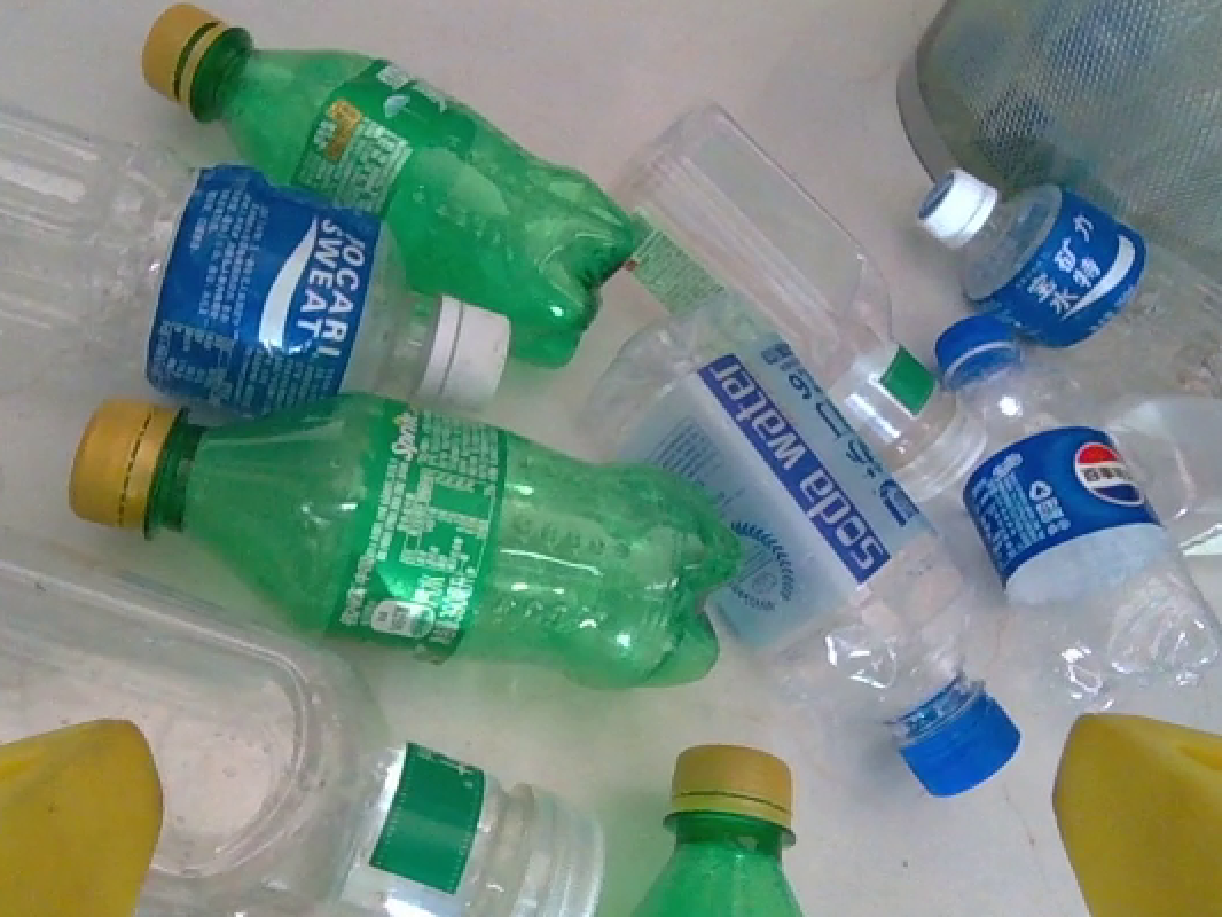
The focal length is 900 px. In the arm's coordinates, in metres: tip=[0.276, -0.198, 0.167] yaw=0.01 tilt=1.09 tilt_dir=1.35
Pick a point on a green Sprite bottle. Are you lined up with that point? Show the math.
Green Sprite bottle: at (505, 230)
Spot straight below the gripper: (389, 890)
Gap right in the image ≈ 0.011 m
Gap up in the image ≈ 0.174 m
Image right, in the arm's axes = (cos(yaw), sin(yaw)) = (cos(0.01), sin(0.01)) = (1.000, 0.010)
Image up, in the arm's axes = (-sin(yaw), cos(yaw)) = (-0.010, 1.000)
Move = gap right × image right + gap up × image up = 0.011 × (1.000, 0.010) + 0.174 × (-0.010, 1.000) = (0.009, 0.174) m
New position = tip + move = (0.276, -0.198) + (0.009, 0.174) = (0.285, -0.024) m
Distance to move = √(0.009² + 0.174²) = 0.174 m
Lined up (within 0.02 m)? 0.174 ≥ 0.02, so no
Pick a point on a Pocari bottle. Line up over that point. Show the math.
Pocari bottle: at (260, 294)
Spot straight below the gripper: (389, 890)
Gap right in the image ≈ -0.050 m
Gap up in the image ≈ 0.126 m
Image right, in the arm's axes = (cos(yaw), sin(yaw)) = (cos(0.01), sin(0.01)) = (1.000, 0.010)
Image up, in the arm's axes = (-sin(yaw), cos(yaw)) = (-0.010, 1.000)
Move = gap right × image right + gap up × image up = -0.050 × (1.000, 0.010) + 0.126 × (-0.010, 1.000) = (-0.051, 0.126) m
New position = tip + move = (0.276, -0.198) + (-0.051, 0.126) = (0.225, -0.072) m
Distance to move = √((-0.051)² + 0.126²) = 0.136 m
Lined up already (within 0.02 m)? 0.136 ≥ 0.02, so no
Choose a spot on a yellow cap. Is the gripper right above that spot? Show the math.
Yellow cap: at (118, 452)
Spot straight below the gripper: (389, 890)
Gap right in the image ≈ -0.071 m
Gap up in the image ≈ 0.085 m
Image right, in the arm's axes = (cos(yaw), sin(yaw)) = (cos(0.01), sin(0.01)) = (1.000, 0.010)
Image up, in the arm's axes = (-sin(yaw), cos(yaw)) = (-0.010, 1.000)
Move = gap right × image right + gap up × image up = -0.071 × (1.000, 0.010) + 0.085 × (-0.010, 1.000) = (-0.072, 0.084) m
New position = tip + move = (0.276, -0.198) + (-0.072, 0.084) = (0.204, -0.114) m
Distance to move = √((-0.072)² + 0.084²) = 0.111 m
Lined up (within 0.02 m)? 0.111 ≥ 0.02, so no
